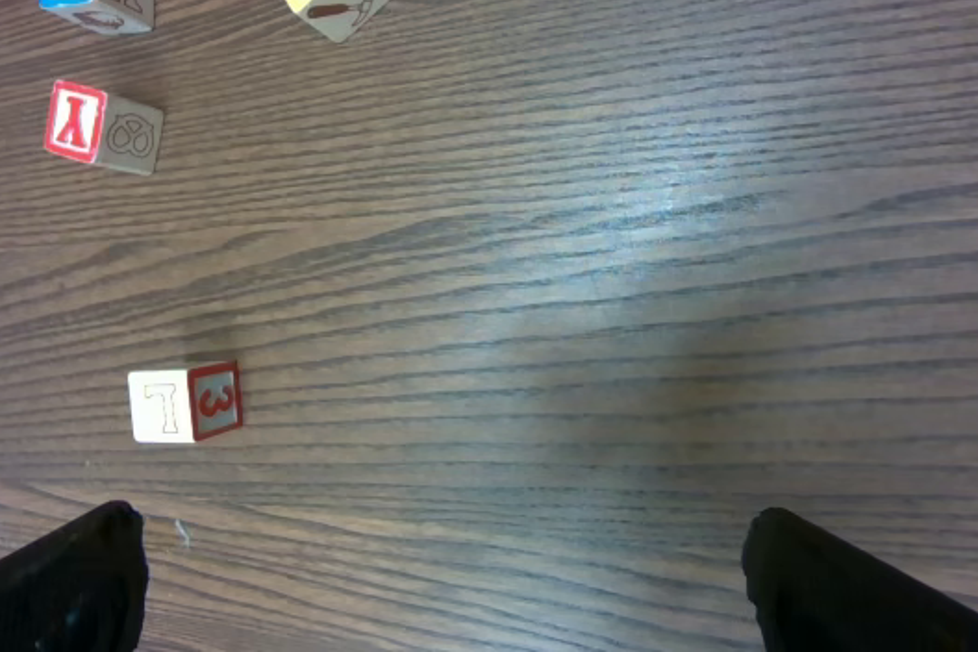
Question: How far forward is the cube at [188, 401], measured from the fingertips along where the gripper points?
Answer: 5.0 in.

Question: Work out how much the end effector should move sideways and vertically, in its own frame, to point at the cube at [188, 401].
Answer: 4.2 in to the left; 2.2 in down.

